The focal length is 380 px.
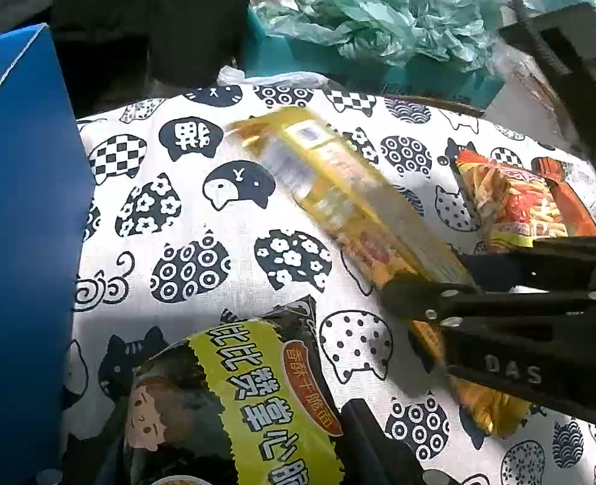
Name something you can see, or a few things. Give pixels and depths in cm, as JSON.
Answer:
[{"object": "cat-print tablecloth", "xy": [181, 237], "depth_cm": 18.1}, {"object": "yellow packet", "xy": [340, 187], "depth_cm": 17.4}]

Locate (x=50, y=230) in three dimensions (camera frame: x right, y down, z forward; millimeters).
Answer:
(-102, -9, 133)

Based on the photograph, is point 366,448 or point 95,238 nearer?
point 366,448

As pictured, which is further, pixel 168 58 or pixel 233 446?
pixel 168 58

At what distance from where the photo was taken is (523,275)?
163mm

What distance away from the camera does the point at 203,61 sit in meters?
0.333

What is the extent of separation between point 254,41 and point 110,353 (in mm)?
322

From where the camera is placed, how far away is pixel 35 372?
4.30 inches

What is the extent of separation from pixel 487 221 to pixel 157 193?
0.203 meters

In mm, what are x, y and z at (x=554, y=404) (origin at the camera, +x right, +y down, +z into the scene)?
(75, 40, 80)

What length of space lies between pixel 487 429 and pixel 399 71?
14.30 inches

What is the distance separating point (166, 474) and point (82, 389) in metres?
0.097

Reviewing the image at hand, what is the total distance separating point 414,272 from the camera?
0.556 feet

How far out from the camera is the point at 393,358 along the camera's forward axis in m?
0.176

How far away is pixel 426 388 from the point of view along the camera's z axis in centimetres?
17.4

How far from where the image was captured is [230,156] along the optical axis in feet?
0.691

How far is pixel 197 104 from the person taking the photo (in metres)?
0.223

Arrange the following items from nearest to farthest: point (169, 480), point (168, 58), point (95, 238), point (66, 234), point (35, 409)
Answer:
point (169, 480)
point (35, 409)
point (66, 234)
point (95, 238)
point (168, 58)
